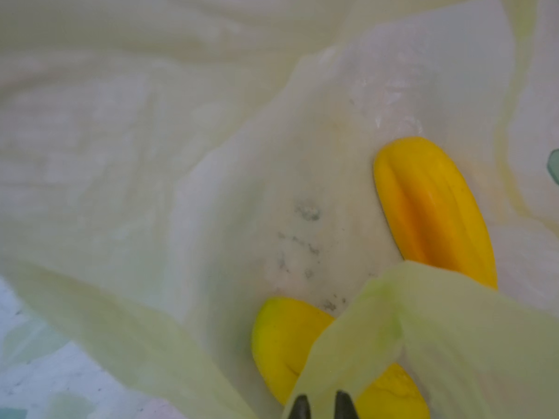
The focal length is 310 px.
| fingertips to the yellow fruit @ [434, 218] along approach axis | 12.3 cm |
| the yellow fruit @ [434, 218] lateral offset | 7.6 cm right |
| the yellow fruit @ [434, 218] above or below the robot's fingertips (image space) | above |
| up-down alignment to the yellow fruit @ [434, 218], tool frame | 0.4 cm up |
